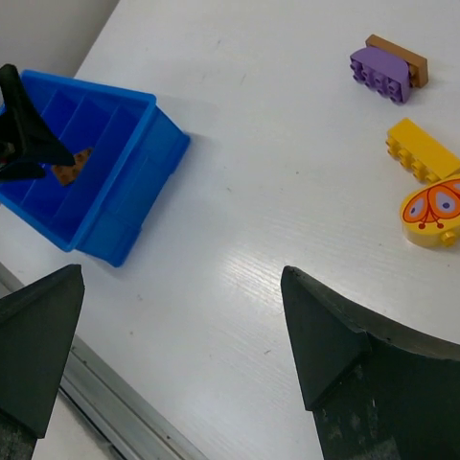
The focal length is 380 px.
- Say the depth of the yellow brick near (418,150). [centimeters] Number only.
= 30.1
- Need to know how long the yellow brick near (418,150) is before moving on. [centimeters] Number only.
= 6.1
